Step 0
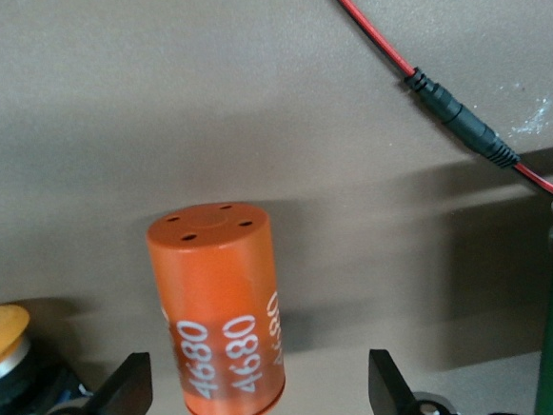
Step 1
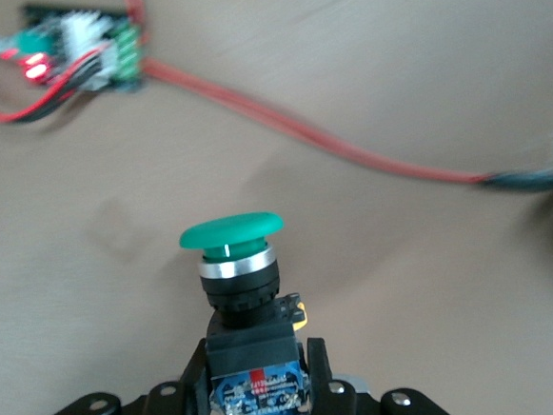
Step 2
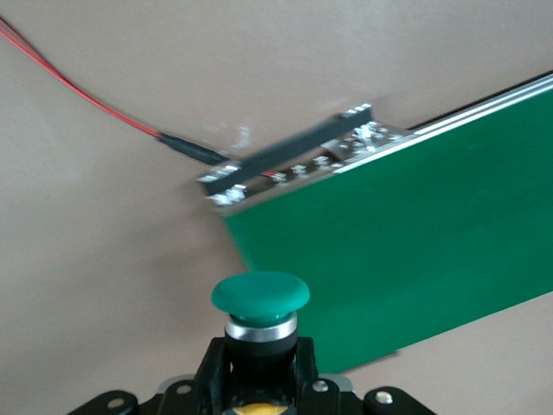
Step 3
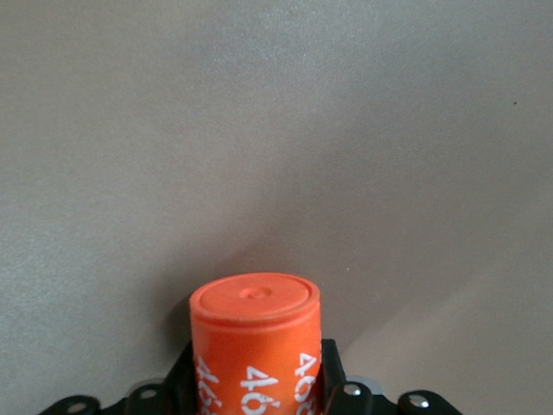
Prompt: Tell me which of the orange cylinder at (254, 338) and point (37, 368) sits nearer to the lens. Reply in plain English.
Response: I'd say the orange cylinder at (254, 338).

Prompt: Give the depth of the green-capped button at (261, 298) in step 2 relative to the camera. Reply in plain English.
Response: 0.138 m, roughly.

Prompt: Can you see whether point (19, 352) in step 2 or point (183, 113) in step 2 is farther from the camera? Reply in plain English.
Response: Farther: point (19, 352) in step 2

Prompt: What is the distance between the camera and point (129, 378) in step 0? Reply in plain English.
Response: 0.130 m from the camera.

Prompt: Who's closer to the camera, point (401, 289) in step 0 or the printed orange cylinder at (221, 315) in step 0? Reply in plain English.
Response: The nearer one is the printed orange cylinder at (221, 315) in step 0.

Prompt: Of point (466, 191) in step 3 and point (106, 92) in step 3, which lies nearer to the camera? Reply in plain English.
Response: Pretty sure it's point (106, 92) in step 3.

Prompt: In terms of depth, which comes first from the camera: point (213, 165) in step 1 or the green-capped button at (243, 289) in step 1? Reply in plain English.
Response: The green-capped button at (243, 289) in step 1 is closer.

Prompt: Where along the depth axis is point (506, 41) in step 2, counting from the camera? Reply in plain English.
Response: Point (506, 41) in step 2 sits about 0.276 m away.

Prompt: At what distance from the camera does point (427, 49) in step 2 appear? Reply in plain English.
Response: Point (427, 49) in step 2 sits about 0.274 m away.

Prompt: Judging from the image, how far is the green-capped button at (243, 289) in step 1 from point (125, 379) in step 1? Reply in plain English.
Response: Somewhere around 0.117 m.

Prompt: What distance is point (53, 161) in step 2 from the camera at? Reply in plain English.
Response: Close to 0.280 m.

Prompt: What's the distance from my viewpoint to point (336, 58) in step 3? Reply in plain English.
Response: I'd say 0.148 m.

